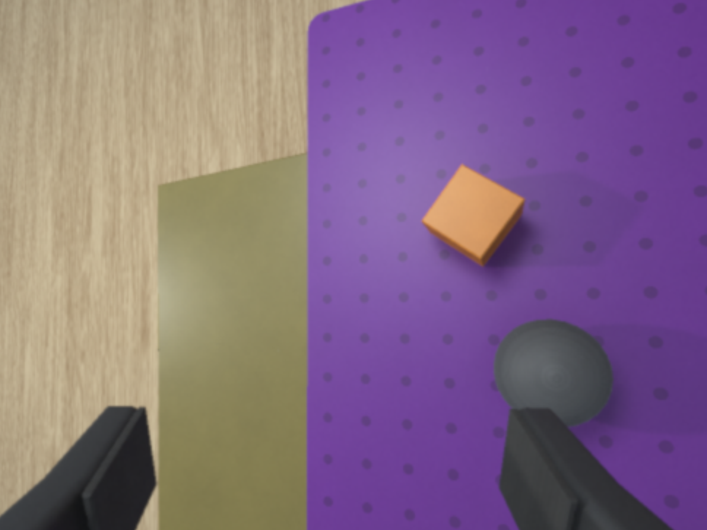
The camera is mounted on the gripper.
Estimate how far the block @ (474, 215) lies from the ball @ (554, 370) in the physical scene. Give it in mm. Leave out the unit.
107

I'm trying to tell which is farther from the camera, the block @ (474, 215) or the ball @ (554, 370).
block

Depth estimate for the surface at (434, 502), please. Give it in mm. Leave out the unit.
342

Quick one: depth of the surface at (373, 149)? Give it in mm. Leave out the unit.
389

Quick one: the surface at (86, 197) or the surface at (215, 346), which is farther out from the camera?
surface at (86, 197)

I want to know how far the surface at (202, 231) is from the camera. Give it in mm. Leave out the unit.
434

Can you tell how far the surface at (41, 132) is from the camera? Give it in mm. Leave out the unit.
1836

From this vantage point, how far off is the surface at (662, 504)? Give it in mm. Leave out the unit.
304

